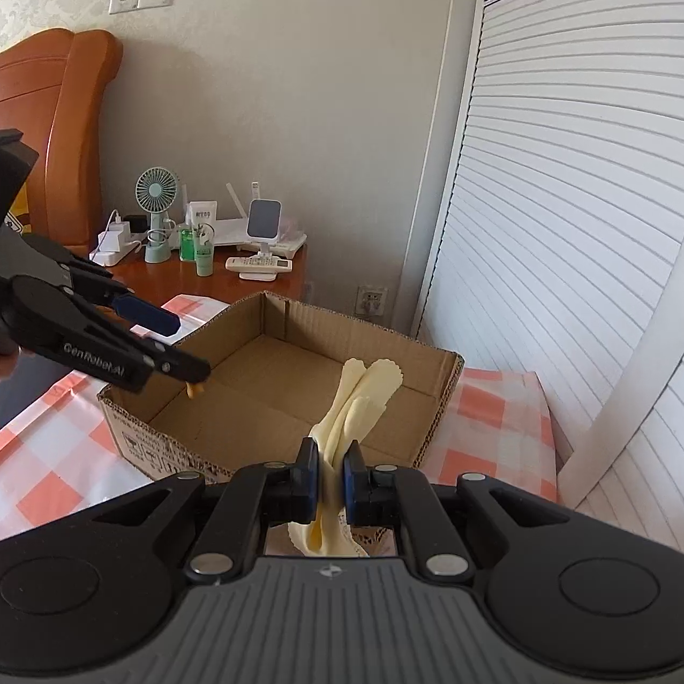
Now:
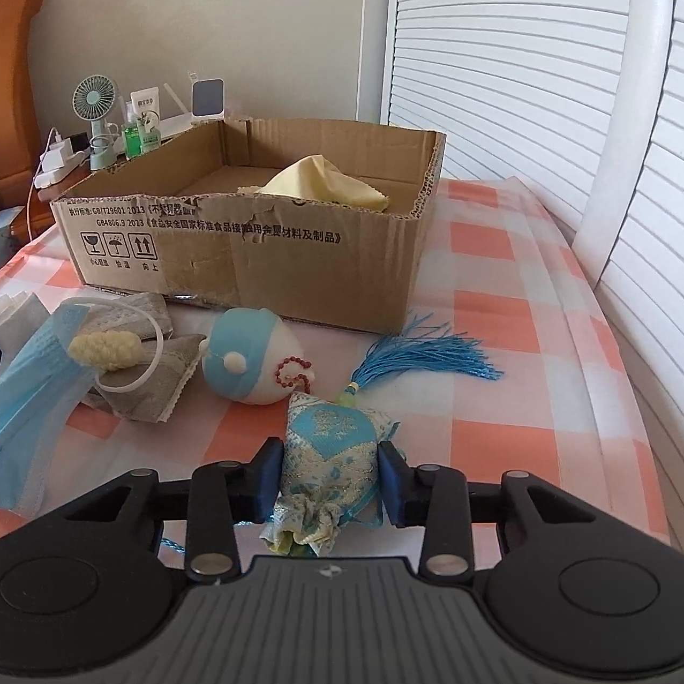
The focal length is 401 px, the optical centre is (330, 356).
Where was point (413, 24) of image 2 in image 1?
[474, 167]
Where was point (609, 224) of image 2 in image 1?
[593, 468]
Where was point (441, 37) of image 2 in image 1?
[497, 194]
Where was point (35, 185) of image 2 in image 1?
[91, 260]
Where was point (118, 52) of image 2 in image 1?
[187, 139]
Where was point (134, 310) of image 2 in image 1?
hidden
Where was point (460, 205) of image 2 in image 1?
[464, 426]
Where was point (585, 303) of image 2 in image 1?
hidden
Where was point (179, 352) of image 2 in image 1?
hidden
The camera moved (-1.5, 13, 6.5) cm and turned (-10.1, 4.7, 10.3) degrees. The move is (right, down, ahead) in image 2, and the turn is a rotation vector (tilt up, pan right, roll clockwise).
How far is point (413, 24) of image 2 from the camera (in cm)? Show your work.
In image 1: (474, 167)
Lens distortion: too large to triangulate
Depth by eye ≈ 62.0 cm
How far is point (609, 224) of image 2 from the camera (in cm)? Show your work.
In image 1: (593, 468)
Lens distortion: too large to triangulate
Depth by eye ≈ 29.3 cm
